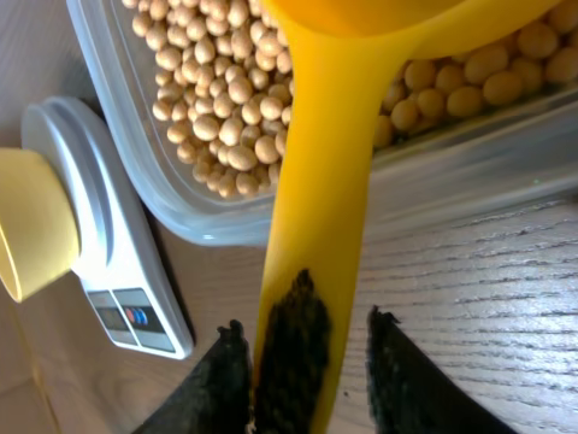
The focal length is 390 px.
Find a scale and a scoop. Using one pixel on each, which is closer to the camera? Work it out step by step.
Scale: pixel (117, 267), depth ≈ 29.7 cm
Scoop: pixel (354, 37), depth ≈ 6.8 cm
Compare the depths: 6.8 < 29.7
Closer to the camera: scoop
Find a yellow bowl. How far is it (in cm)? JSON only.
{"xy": [15, 192], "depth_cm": 24.8}
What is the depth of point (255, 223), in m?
0.094
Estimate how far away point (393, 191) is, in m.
0.069
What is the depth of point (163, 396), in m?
0.373
